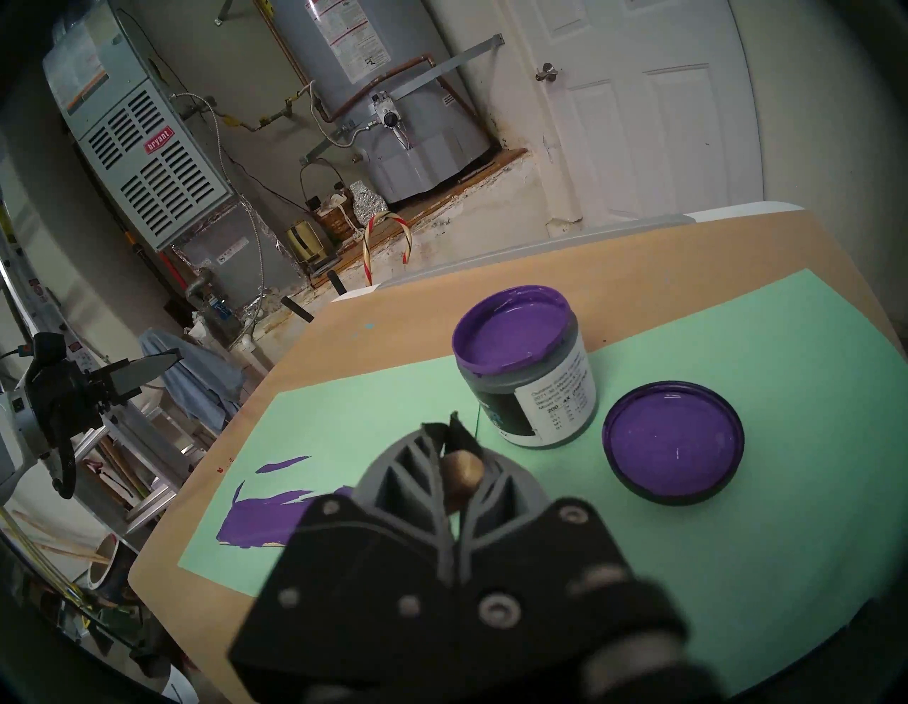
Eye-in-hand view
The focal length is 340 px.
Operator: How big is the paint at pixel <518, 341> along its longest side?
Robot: 10.0 cm or so.
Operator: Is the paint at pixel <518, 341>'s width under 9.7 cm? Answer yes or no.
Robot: Yes
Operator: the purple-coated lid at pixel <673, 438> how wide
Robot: It's about 7.2 cm across.
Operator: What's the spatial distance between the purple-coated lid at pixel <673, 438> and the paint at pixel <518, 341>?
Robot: Close to 9.9 cm.
